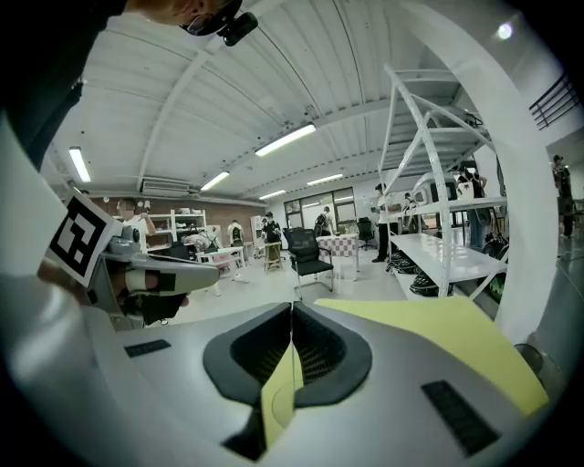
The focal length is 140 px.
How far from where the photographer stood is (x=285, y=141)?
2.038 m

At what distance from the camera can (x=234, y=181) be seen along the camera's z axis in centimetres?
407.7

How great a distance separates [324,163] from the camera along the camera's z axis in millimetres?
3766

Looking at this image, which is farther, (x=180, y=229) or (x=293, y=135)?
(x=180, y=229)

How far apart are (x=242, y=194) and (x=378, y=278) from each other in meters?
5.088

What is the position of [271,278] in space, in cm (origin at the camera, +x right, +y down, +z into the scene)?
(-45.7, 96.8, 287.1)

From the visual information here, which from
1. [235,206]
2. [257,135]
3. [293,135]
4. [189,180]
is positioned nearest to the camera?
[293,135]

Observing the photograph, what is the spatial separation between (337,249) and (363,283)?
687 millimetres

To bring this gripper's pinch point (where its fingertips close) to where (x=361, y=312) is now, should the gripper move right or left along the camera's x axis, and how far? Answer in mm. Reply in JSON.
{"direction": "right", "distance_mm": 246}

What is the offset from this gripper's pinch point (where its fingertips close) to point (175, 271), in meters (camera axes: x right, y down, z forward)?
(-0.109, -0.016, 0.003)

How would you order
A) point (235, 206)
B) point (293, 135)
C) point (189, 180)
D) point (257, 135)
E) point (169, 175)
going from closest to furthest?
1. point (293, 135)
2. point (257, 135)
3. point (169, 175)
4. point (189, 180)
5. point (235, 206)

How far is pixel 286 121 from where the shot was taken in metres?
1.654

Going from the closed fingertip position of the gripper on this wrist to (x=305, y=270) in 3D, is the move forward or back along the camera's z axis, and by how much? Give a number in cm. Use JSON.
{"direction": "forward", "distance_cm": 162.0}

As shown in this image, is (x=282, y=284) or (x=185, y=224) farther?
(x=185, y=224)

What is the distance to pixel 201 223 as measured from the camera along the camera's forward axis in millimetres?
3919

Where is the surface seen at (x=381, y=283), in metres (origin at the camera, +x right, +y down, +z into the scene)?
(1.359, 0.754, 1.825)

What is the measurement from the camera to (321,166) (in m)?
3.867

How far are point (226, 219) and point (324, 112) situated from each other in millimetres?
4539

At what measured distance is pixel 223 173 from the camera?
9.148 ft

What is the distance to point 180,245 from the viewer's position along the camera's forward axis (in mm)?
2967

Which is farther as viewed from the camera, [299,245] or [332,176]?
[332,176]

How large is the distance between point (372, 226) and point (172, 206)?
656.1 centimetres

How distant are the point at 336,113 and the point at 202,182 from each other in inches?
157.53

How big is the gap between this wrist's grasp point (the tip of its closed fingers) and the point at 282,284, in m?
2.549

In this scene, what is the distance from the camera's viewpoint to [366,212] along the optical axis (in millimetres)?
4451

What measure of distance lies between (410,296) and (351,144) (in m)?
3.269

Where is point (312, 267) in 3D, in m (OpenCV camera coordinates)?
(0.262, 0.449, 1.781)
